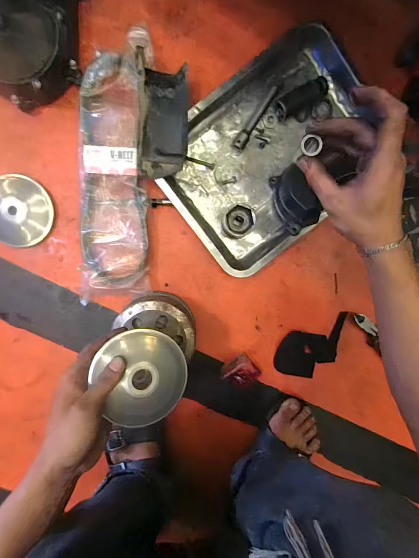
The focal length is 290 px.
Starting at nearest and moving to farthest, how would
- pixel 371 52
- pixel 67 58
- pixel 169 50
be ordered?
pixel 67 58 → pixel 169 50 → pixel 371 52

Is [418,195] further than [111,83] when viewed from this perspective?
Yes

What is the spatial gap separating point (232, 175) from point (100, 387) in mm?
383

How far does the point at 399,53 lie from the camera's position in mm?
492

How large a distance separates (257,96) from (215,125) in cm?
7.9

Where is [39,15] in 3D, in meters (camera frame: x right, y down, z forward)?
(-0.224, -0.347, 0.386)

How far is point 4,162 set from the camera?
46.8cm

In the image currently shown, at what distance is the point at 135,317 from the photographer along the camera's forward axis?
0.43 meters

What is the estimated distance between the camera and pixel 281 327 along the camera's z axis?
0.53 meters

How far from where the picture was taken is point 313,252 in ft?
1.71

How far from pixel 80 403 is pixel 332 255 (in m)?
0.46

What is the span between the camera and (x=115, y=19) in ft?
1.51

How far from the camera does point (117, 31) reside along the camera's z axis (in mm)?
461

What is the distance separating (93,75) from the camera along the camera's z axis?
0.43 meters

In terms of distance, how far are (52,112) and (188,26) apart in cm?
25.6

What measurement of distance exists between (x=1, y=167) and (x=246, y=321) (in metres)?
0.48

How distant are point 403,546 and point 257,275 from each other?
1.285 feet

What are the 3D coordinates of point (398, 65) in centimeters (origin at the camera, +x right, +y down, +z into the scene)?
(31.6, -35.6, 49.7)

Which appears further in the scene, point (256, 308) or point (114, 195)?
point (256, 308)

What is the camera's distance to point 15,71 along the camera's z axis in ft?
1.31

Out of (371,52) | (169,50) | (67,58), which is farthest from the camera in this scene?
(371,52)

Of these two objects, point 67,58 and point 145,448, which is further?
point 145,448

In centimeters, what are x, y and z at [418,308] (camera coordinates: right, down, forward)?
(21.7, 3.1, 30.1)
